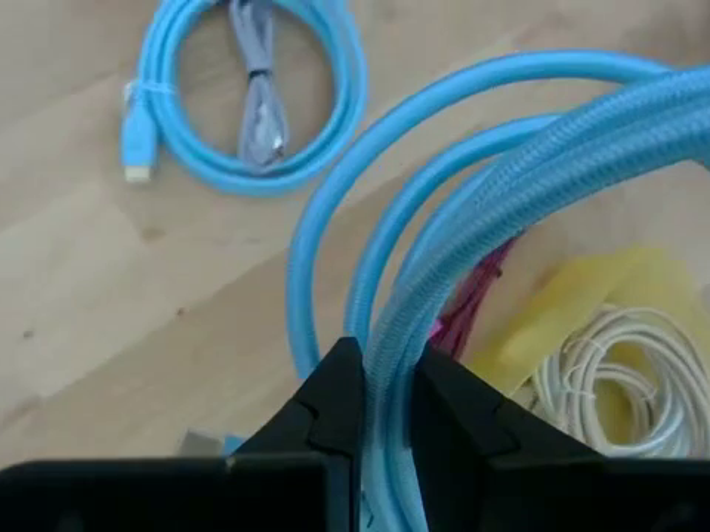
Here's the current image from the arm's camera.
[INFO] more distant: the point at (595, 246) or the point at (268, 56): point at (595, 246)
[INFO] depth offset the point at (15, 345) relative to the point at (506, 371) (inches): -4
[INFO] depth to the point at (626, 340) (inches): 14
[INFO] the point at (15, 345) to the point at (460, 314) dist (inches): 11
